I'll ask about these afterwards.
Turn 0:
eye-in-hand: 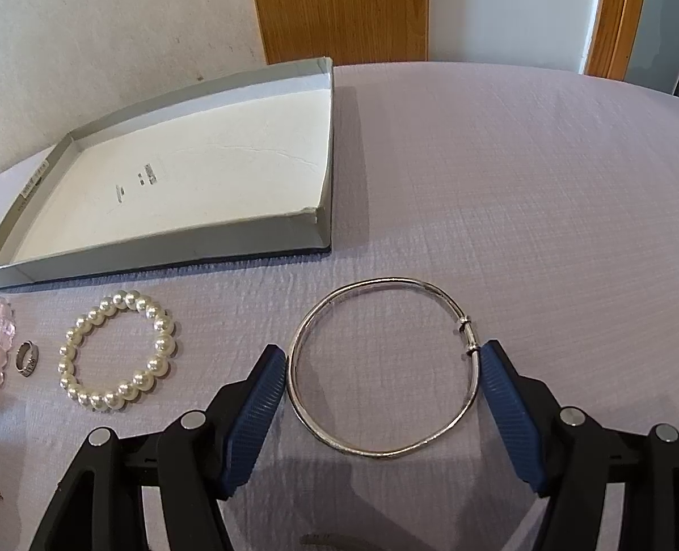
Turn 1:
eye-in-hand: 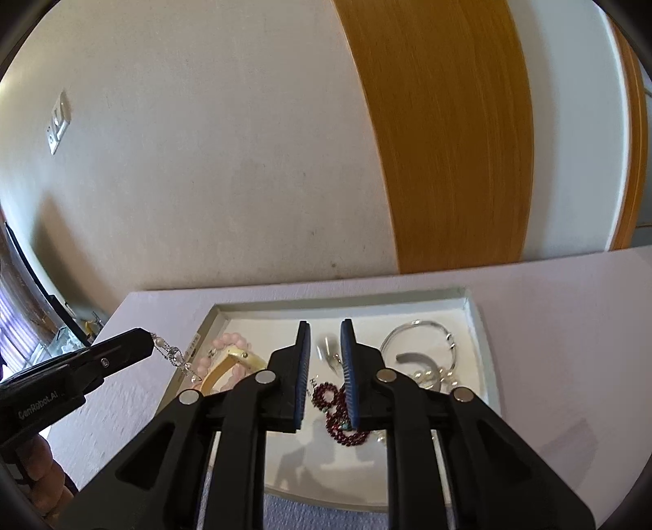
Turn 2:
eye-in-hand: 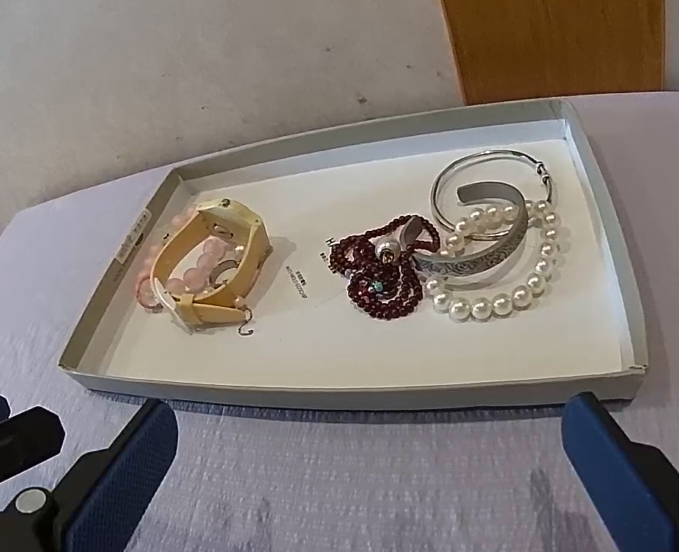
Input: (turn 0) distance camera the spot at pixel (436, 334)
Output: 0.132 m or so.
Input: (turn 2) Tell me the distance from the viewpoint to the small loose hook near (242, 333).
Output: I'd estimate 0.246 m.
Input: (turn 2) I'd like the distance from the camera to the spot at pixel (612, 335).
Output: Its depth is about 0.172 m.
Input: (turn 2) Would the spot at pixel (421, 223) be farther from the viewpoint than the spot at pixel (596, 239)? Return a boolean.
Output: true
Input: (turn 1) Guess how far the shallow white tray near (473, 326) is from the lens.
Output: It's 0.197 m away.
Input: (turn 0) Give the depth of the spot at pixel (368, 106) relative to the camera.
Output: It's about 0.244 m away.
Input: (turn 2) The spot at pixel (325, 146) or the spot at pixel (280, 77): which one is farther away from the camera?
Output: The more distant is the spot at pixel (280, 77).
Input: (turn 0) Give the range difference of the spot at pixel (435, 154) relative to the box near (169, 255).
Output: Around 0.041 m deeper.
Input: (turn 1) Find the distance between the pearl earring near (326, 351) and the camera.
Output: 0.237 m or so.
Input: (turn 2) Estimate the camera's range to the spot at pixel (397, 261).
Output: Depth: 0.230 m.
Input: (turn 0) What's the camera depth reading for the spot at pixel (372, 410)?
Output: 0.119 m from the camera.
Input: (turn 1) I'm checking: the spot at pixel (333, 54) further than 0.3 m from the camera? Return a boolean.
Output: false
